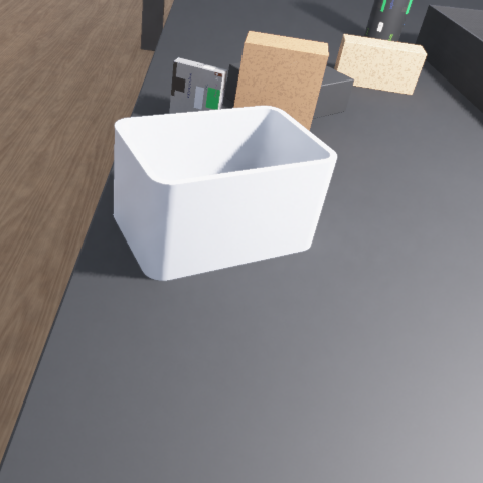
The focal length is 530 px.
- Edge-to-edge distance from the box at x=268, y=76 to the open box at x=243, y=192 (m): 0.08
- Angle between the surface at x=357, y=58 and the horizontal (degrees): 90
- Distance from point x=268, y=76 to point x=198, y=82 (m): 0.07
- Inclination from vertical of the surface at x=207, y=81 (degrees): 0
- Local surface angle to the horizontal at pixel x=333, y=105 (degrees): 90
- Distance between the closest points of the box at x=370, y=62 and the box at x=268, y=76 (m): 0.18
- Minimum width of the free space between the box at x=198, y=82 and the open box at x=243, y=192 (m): 0.09
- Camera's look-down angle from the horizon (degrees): 36
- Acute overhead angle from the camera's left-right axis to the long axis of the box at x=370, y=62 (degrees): 5
